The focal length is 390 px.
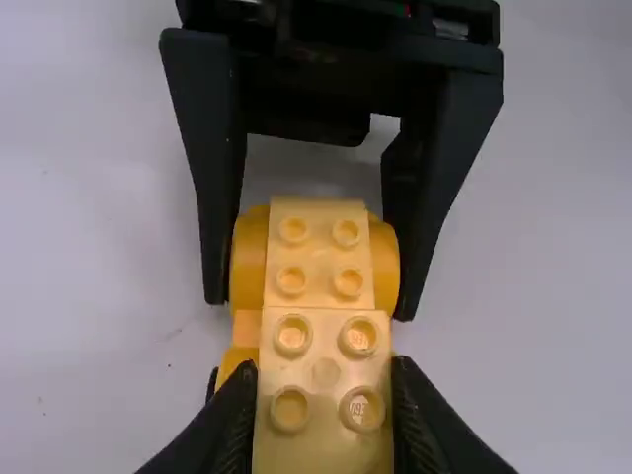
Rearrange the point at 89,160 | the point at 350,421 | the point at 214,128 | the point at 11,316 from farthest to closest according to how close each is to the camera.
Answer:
the point at 89,160, the point at 11,316, the point at 214,128, the point at 350,421

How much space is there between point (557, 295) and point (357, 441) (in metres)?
0.130

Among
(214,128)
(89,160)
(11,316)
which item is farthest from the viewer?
(89,160)

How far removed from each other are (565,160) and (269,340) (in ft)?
0.669

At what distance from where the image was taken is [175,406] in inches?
5.00

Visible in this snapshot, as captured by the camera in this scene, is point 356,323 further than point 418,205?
No

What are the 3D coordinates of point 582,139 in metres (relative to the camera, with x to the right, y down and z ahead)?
(0.153, -0.060, 0.226)

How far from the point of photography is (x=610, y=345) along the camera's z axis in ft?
0.536

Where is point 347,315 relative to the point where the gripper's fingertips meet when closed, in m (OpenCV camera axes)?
(0.005, -0.015, 0.004)

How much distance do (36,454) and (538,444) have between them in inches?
6.57

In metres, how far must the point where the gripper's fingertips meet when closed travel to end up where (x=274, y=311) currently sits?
0.021

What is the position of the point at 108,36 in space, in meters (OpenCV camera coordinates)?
(-0.117, -0.110, 0.205)

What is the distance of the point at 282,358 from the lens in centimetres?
9.3

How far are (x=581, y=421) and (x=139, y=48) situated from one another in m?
0.268

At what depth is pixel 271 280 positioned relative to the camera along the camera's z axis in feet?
0.362

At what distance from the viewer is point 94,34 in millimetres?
204

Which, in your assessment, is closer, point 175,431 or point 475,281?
point 175,431

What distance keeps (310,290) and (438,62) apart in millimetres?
76

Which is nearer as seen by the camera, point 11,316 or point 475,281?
point 11,316

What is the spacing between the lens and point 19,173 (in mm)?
158

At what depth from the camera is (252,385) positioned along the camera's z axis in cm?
8.3

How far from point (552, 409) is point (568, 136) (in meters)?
0.159

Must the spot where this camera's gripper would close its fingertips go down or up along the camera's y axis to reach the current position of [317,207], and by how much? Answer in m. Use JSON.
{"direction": "up", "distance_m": 0.045}

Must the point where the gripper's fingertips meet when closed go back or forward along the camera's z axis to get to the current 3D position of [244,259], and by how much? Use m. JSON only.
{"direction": "forward", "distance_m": 0.020}

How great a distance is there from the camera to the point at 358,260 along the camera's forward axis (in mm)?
116

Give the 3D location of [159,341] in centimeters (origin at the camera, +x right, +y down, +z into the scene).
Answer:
(-5.8, 3.6, 13.6)

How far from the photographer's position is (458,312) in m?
0.159
